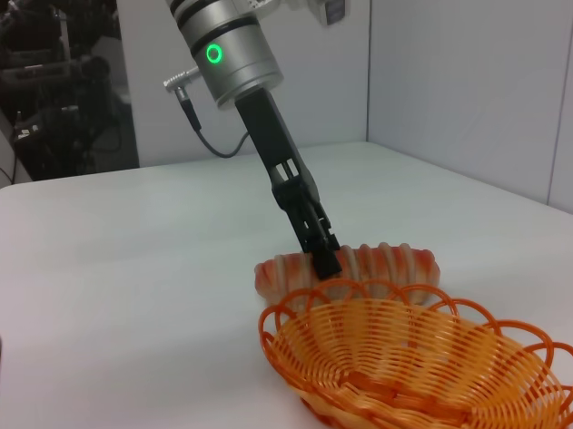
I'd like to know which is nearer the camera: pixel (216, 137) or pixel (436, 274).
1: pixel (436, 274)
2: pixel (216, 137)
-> 1
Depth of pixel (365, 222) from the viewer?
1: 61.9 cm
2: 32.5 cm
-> 1
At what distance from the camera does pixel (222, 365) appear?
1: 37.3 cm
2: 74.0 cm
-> 1
